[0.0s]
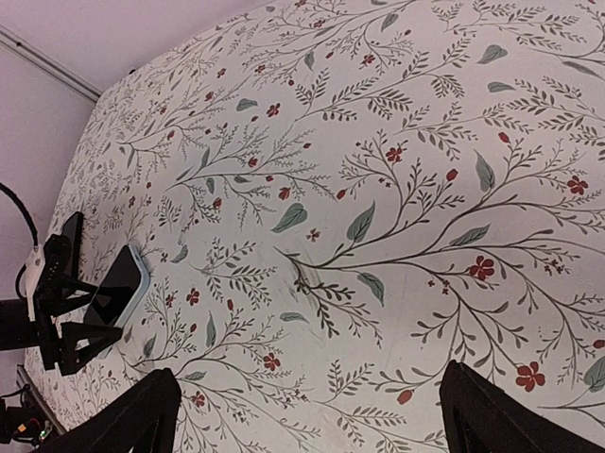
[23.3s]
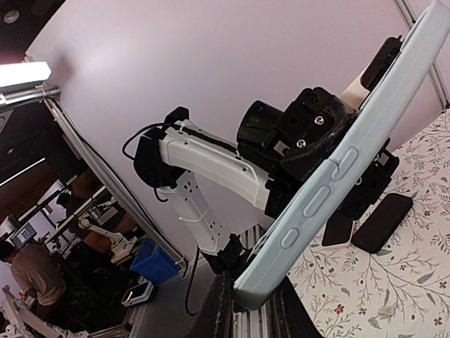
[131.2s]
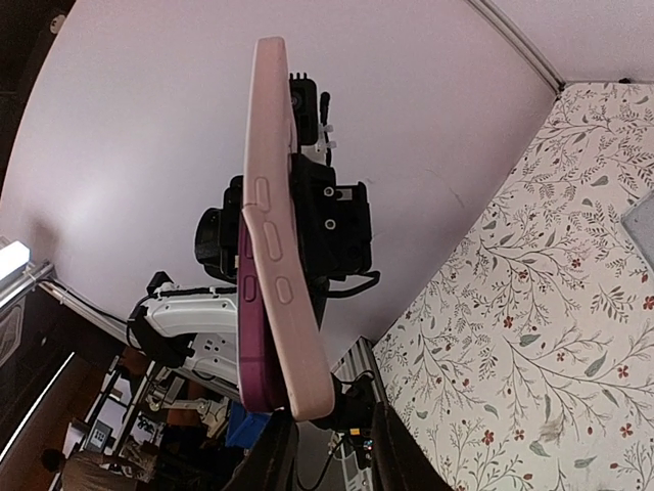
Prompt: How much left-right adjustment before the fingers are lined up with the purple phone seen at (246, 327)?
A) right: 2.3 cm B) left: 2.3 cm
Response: B)

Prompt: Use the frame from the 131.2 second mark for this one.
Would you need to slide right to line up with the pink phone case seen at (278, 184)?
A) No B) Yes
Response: A)

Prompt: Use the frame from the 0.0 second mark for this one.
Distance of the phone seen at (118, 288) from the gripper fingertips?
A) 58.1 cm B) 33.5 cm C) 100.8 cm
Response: B)

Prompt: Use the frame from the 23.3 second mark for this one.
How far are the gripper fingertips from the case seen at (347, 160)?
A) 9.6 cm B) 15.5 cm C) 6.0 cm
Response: C)

